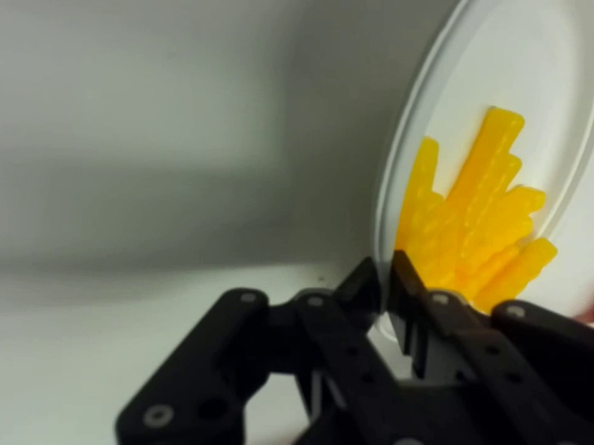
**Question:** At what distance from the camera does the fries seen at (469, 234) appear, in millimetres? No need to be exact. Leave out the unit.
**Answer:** 229

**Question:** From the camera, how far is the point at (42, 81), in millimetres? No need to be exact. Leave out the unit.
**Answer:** 138

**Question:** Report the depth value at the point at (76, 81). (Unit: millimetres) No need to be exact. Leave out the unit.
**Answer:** 142

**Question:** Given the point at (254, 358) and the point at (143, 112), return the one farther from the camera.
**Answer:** point at (143, 112)

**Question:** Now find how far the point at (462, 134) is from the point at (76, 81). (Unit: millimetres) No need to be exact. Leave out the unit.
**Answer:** 172

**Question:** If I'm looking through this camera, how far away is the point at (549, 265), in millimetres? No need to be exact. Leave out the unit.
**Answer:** 281

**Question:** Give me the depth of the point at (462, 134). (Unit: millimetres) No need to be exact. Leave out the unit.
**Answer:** 225

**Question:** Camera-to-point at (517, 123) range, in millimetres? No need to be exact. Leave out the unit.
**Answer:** 229

